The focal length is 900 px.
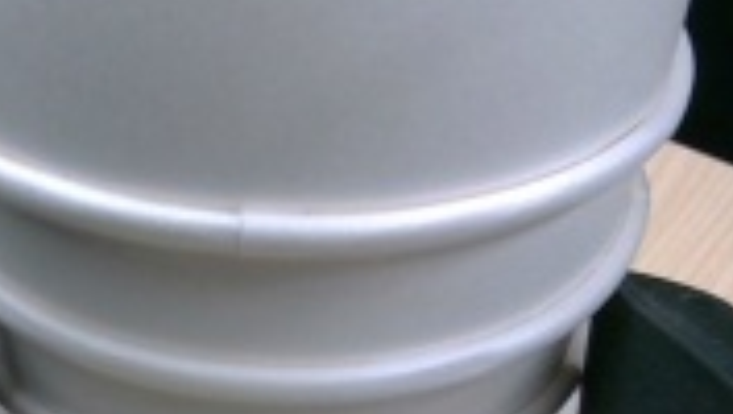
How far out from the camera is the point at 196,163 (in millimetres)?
61

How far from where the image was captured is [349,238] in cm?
6.3

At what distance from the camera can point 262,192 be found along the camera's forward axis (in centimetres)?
6.2

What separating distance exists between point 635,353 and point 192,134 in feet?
0.169

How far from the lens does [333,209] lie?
0.209ft

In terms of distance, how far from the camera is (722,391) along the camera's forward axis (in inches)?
3.15

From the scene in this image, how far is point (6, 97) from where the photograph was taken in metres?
0.062

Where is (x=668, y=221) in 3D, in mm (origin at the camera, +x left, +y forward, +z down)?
(-161, 530, 9)

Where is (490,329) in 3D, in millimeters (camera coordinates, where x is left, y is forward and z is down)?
(-10, 76, 10)

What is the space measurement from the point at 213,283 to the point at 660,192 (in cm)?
51.4

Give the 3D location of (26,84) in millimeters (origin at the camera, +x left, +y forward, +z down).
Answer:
(24, 61, -9)

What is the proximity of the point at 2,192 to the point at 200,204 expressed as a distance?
16mm

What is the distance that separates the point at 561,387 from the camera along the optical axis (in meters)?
0.095

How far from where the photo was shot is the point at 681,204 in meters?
0.543

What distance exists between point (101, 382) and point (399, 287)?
0.027 metres

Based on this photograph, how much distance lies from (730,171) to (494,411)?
528 millimetres

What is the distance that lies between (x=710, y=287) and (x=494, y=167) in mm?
453

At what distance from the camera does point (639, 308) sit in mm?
90
